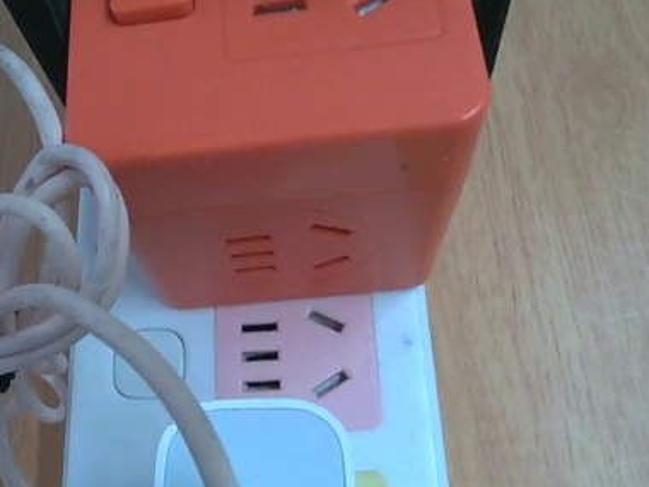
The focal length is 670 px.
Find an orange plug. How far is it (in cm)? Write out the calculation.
Pixel: (280, 89)
Edge pixels: (69, 111), (485, 111)
Span in pixels = 485 − 69 = 416 px
Actual span ≈ 5.6 cm
Distance from the camera = focal length × actual span / span in pixels = 670 × 5.6 / 416 = 9.0 cm
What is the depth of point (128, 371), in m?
0.14
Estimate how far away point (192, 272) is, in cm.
12.5
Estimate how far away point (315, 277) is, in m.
0.13
